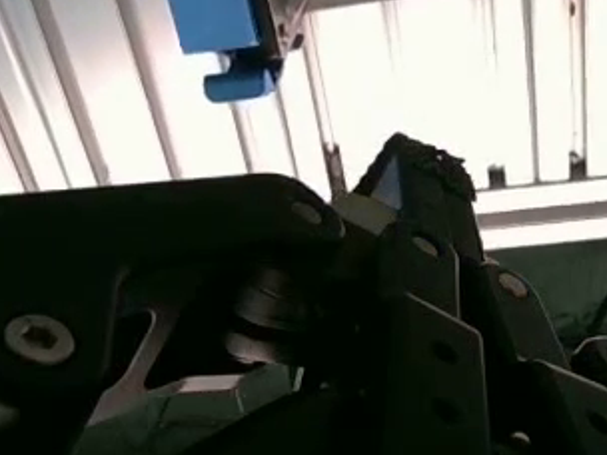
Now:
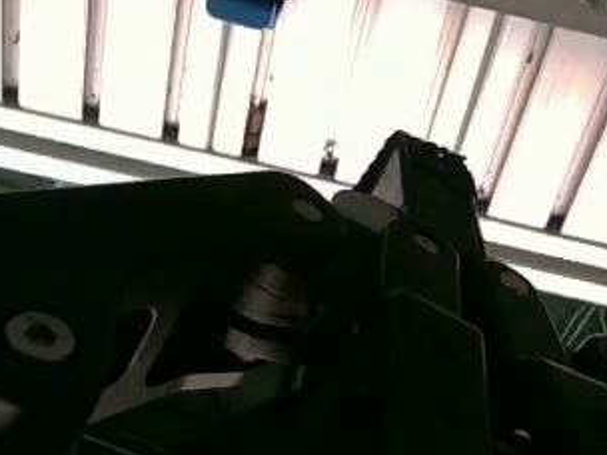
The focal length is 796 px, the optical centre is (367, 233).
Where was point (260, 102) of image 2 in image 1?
[333, 148]
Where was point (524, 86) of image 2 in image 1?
[577, 39]
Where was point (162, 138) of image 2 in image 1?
hidden
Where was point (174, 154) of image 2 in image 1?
hidden
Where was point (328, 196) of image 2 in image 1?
hidden
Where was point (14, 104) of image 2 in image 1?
hidden
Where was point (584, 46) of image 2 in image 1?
out of view
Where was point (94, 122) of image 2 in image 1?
hidden
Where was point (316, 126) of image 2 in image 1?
hidden
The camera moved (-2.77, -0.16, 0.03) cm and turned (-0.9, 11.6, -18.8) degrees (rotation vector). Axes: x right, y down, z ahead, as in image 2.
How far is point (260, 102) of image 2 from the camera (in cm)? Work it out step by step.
In image 1: (333, 148)
Lens distortion: small
With the camera's turn undone = (333, 148) rotated by (0.9, -11.6, 18.8) degrees = (203, 100)
Disparity in x = 203 - 260 = -57 px
Pixels from centre = 203 - 367 = -164 px
Depth = (focal length × move right - pixels from centre × move ahead) / disparity = (796 × (-2.77) - (-164) × 0.03) / (-57) = (-2204.92 - (-4.92)) / (-57) = -2200 / (-57) = 38.6 cm
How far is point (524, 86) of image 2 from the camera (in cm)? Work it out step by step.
In image 1: (577, 39)
Lens distortion: small
With the camera's turn undone = (577, 39) rotated by (0.9, -11.6, 18.8) degrees = (465, 83)
Disparity in x = 465 - 524 = -59 px
Pixels from centre = 465 - 367 = 98 px
Depth = (focal length × move right - pixels from centre × move ahead) / disparity = (796 × (-2.77) - 98 × 0.03) / (-59) = (-2204.92 - 2.94) / (-59) = -2207.86 / (-59) = 37.4 cm
